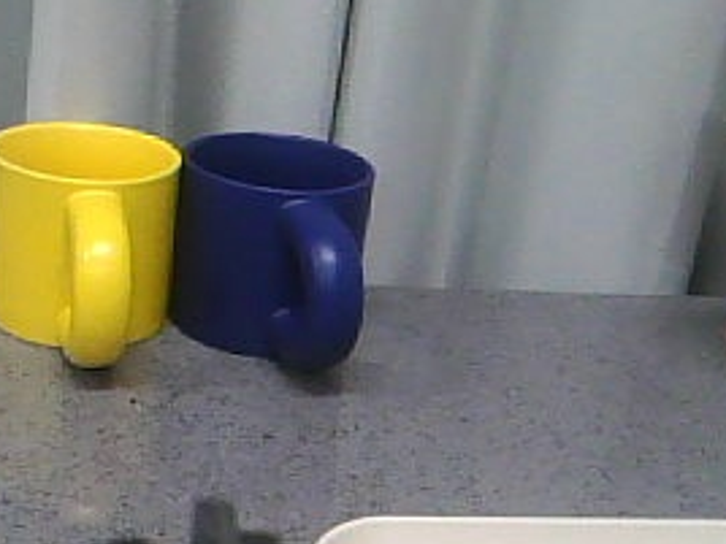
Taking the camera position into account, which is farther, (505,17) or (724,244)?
(724,244)

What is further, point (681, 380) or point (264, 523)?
point (681, 380)

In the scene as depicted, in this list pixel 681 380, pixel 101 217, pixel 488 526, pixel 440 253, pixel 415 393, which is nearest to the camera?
pixel 488 526

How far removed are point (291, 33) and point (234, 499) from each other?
0.251 meters

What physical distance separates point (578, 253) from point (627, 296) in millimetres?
39

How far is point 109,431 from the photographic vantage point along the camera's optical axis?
1.710ft

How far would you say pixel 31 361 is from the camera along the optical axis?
0.569m

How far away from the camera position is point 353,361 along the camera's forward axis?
0.615 metres

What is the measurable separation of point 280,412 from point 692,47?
0.923ft

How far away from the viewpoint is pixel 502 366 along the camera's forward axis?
635 millimetres

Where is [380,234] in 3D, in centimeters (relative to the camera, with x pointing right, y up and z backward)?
(0.9, 1.9, -69.3)

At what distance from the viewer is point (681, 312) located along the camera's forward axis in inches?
28.61

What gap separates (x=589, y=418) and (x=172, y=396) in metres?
0.182

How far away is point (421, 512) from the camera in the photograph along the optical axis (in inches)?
19.72

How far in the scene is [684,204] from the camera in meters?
0.717

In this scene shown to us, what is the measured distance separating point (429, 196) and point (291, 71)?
0.336 feet

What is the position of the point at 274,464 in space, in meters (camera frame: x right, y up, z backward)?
(-0.034, -0.075, -0.518)

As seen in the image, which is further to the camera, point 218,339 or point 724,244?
point 724,244

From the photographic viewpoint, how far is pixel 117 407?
21.31 inches

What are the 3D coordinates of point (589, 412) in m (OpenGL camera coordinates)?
(0.098, -0.062, -0.602)

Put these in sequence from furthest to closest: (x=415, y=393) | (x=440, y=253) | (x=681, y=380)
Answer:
(x=440, y=253) → (x=681, y=380) → (x=415, y=393)

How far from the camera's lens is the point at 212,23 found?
2.135ft

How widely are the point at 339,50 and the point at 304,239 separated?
0.131 metres
